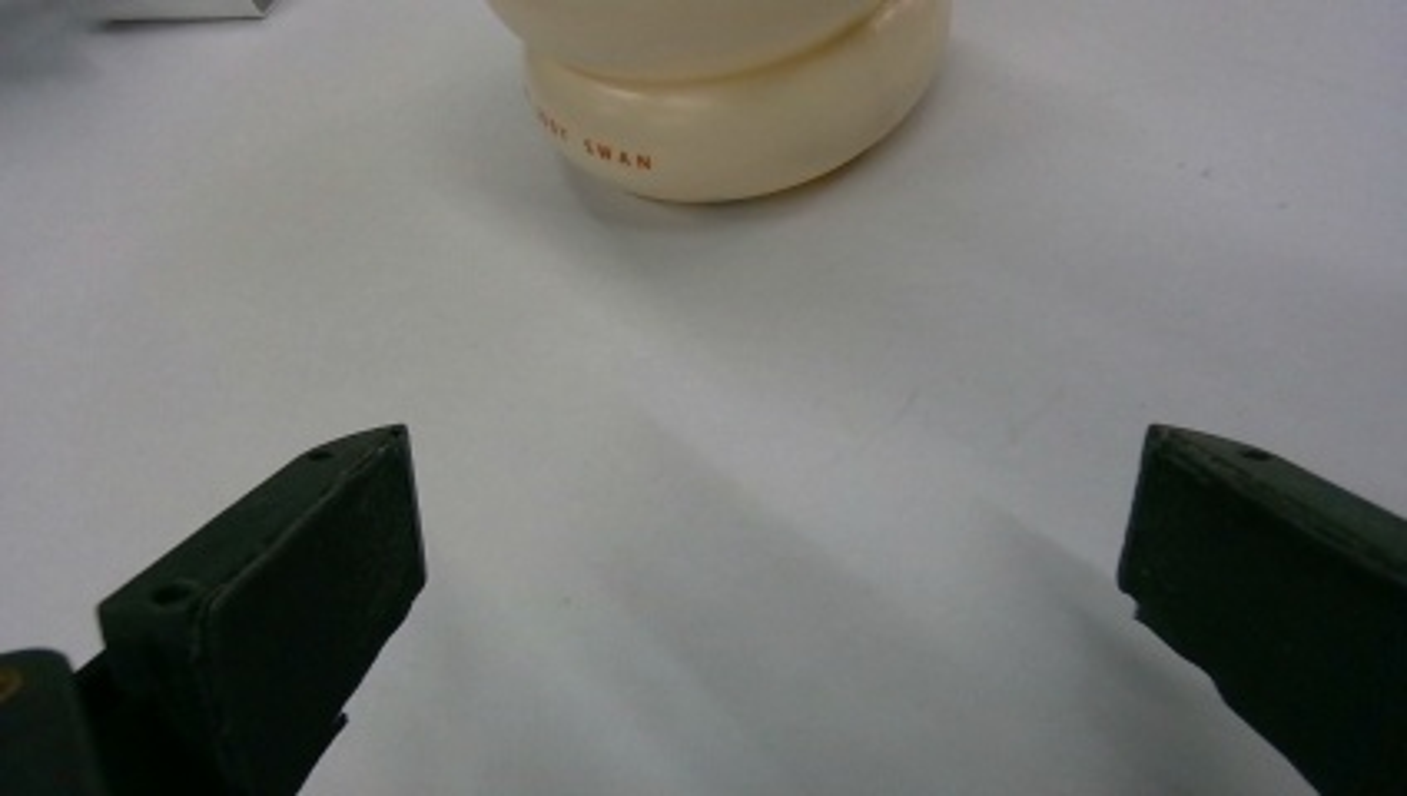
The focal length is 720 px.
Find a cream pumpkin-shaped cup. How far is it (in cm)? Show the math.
Position in the image: (721, 140)
Edges: (548, 134), (926, 85)
Span in the image = √((926 - 548)² + (134 - 85)²) = 381 px
Physical span ≈ 8.5 cm
Distance = focal length · physical span / span in the image = 720 · 8.5 / 381 = 16.1 cm
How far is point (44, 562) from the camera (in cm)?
15.4
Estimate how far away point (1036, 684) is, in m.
0.105
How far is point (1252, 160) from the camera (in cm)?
14.8
